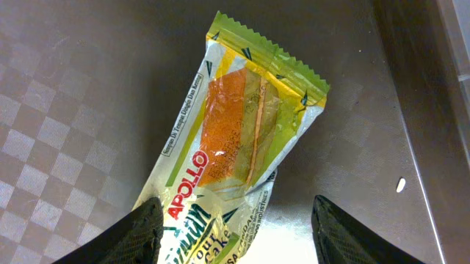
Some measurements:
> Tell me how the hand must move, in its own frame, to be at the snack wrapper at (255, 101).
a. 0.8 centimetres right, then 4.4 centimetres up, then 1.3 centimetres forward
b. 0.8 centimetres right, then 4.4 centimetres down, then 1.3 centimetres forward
a. 0.8 centimetres right, then 4.4 centimetres up, then 1.3 centimetres forward
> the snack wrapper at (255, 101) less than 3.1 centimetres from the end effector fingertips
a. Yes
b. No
b. No
